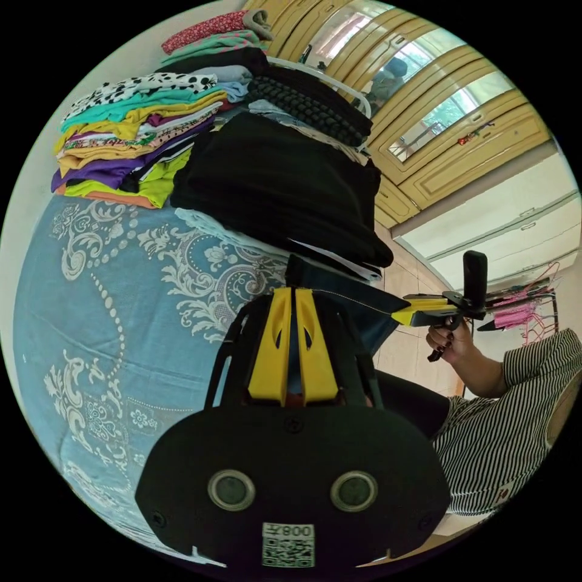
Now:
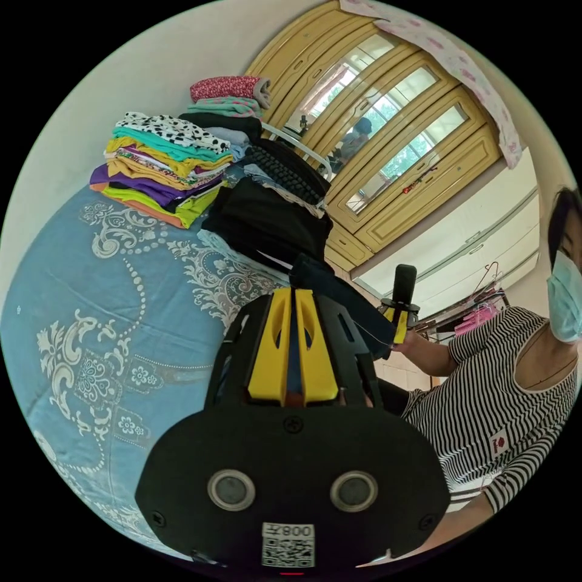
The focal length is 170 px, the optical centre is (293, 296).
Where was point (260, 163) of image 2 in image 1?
[269, 96]
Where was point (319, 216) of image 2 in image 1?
[362, 162]
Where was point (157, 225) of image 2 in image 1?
[125, 212]
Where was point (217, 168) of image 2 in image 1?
[200, 110]
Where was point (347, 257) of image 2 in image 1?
[388, 212]
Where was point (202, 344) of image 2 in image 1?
[201, 381]
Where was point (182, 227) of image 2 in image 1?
[154, 208]
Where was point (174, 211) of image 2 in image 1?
[137, 188]
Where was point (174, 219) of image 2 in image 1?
[141, 199]
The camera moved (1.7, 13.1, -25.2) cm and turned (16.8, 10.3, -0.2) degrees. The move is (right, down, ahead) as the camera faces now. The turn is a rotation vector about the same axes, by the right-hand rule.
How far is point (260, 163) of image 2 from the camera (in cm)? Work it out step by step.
Same point in image 1: (269, 96)
Lens distortion: too large to triangulate
Depth by eye ≈ 84.7 cm
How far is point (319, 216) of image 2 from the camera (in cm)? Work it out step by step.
Same point in image 1: (362, 162)
Lens distortion: too large to triangulate
Depth by eye ≈ 104.1 cm
